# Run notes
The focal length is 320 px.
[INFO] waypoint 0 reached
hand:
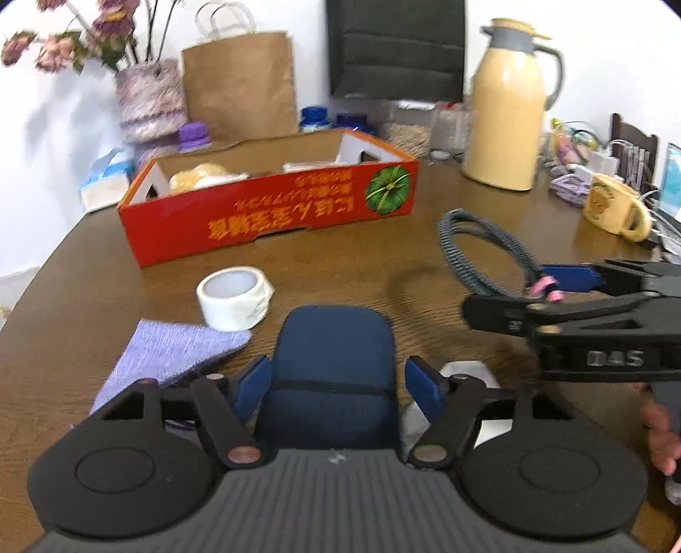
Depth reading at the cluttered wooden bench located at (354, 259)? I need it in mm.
294 mm
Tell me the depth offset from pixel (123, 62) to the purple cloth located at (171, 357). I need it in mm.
-168 mm
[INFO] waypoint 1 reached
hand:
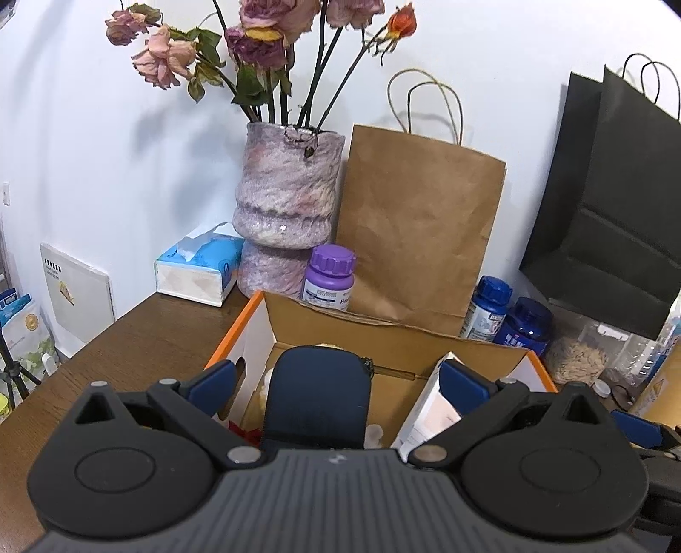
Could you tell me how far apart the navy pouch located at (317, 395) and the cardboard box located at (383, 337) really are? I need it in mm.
149 mm
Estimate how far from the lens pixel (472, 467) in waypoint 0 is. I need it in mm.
52 mm
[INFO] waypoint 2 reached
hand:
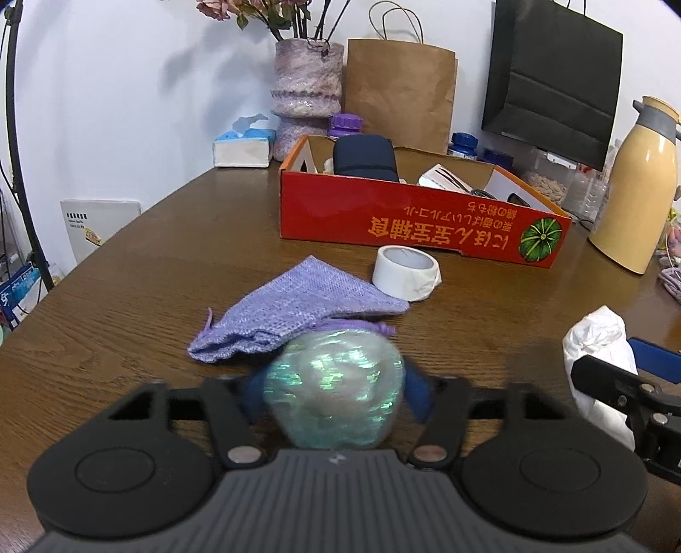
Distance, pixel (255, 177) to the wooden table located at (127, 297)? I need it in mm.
319 mm
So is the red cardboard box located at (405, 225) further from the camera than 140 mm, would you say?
Yep
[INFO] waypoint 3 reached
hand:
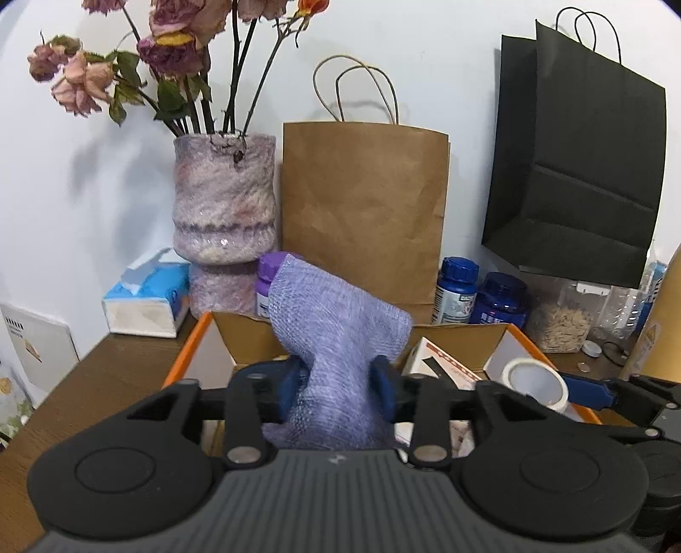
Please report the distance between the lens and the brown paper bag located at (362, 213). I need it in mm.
362 mm
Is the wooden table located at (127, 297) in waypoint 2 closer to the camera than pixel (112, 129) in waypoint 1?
Yep
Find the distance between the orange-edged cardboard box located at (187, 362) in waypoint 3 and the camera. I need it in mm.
222 mm
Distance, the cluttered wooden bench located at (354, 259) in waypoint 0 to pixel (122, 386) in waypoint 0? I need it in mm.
221 mm
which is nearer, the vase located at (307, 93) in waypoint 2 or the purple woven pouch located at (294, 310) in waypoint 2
The purple woven pouch
